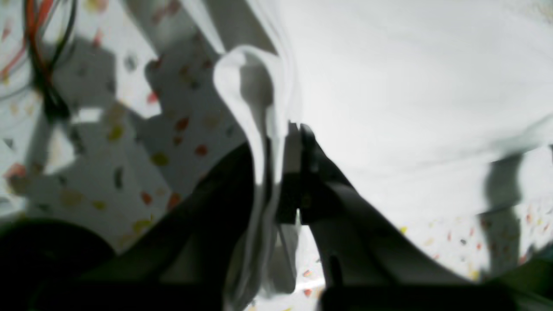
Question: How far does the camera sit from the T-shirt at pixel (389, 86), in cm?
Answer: Roughly 21.8 cm.

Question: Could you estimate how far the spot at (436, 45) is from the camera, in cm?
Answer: Roughly 22.8 cm.

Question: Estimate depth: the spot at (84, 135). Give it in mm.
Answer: Roughly 164 mm.

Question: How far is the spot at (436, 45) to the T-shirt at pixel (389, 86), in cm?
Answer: Roughly 6.8 cm.

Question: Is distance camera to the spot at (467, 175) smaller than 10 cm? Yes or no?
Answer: No.

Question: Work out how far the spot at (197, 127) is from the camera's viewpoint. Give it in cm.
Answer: Roughly 18.2 cm.

